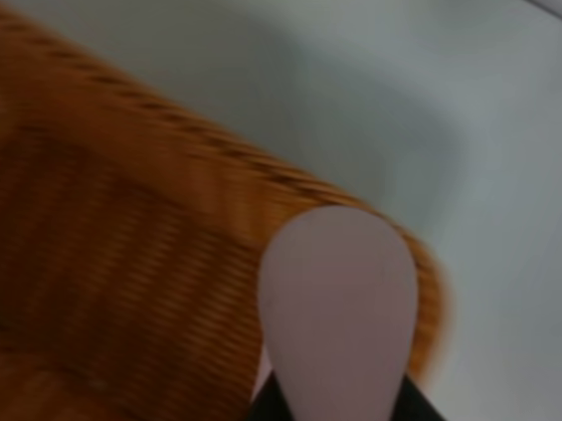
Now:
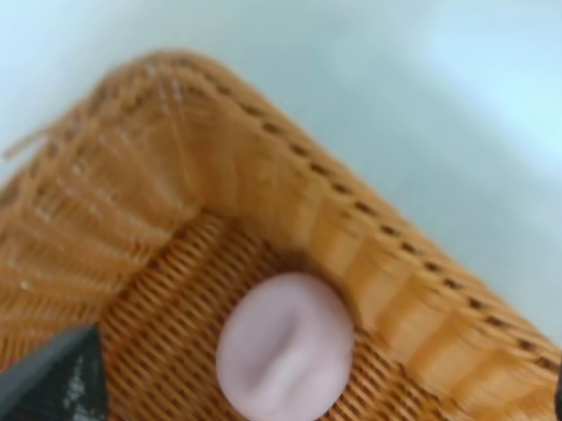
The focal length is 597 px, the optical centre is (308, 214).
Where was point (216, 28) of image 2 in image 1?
out of view
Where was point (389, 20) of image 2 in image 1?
out of view
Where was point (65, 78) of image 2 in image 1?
out of view
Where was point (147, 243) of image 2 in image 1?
out of view
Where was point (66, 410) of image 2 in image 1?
on the gripper
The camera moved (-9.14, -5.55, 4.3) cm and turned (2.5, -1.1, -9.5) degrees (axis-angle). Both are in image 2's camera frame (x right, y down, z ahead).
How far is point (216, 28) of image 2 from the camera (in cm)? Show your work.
Match in image 1: out of view, so can't triangulate
Depth ≈ 34.3 cm
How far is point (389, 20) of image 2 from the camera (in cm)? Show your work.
Match in image 1: out of view, so can't triangulate
Depth ≈ 34.3 cm
